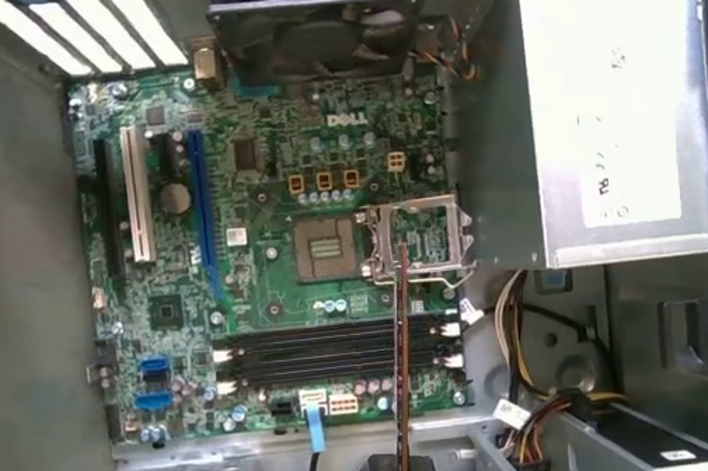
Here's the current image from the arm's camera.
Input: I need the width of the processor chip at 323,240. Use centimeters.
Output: To grasp the processor chip at 323,240, the gripper must open about 3.9cm.
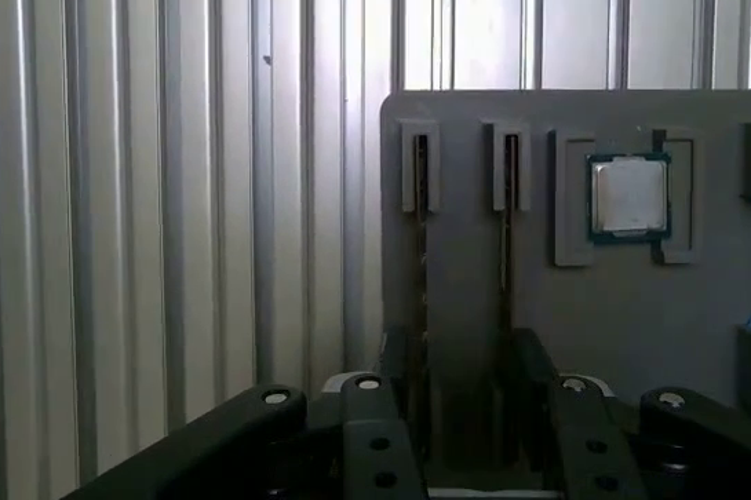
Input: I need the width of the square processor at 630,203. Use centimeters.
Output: To grasp the square processor at 630,203, the gripper must open about 3.5cm.
